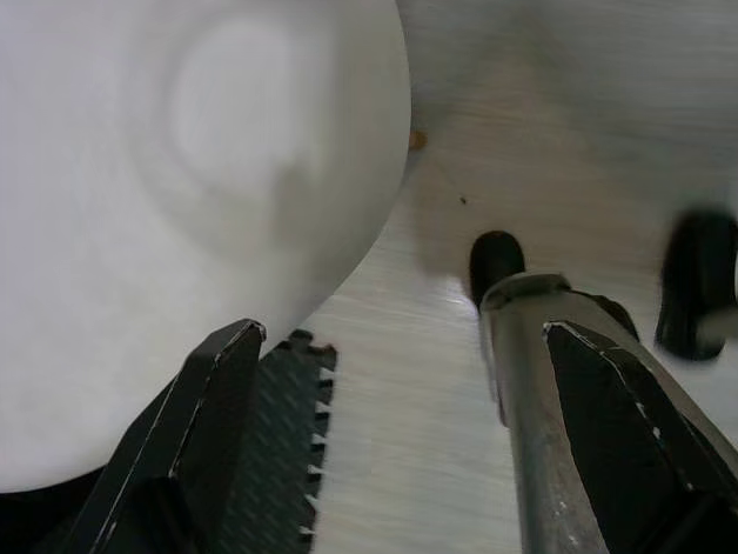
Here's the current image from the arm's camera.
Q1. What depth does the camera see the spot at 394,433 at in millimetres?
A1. 685 millimeters

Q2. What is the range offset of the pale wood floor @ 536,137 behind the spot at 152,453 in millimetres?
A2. 485 millimeters

